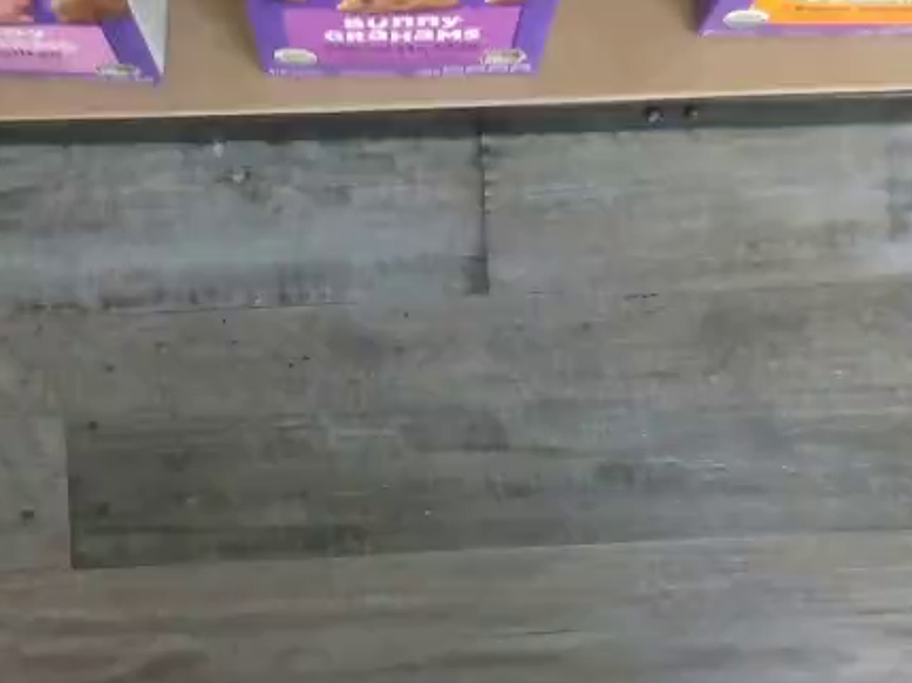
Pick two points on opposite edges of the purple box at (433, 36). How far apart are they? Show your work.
Physical span: about 13.6 cm
Opposite edges: (256, 36), (547, 36)
Apparent span = 547 - 256 = 291 px
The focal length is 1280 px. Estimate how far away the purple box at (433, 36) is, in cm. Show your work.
Distance = focal length * physical span / apparent span = 1280 * 13.6 / 291 = 59.8 cm
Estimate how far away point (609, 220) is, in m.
0.720
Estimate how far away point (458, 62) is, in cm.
63.3
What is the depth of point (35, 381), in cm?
72.6
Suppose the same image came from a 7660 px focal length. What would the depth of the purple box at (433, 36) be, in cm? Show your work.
Distance = focal length * physical span / apparent span = 7660 * 13.6 / 291 = 358.0 cm
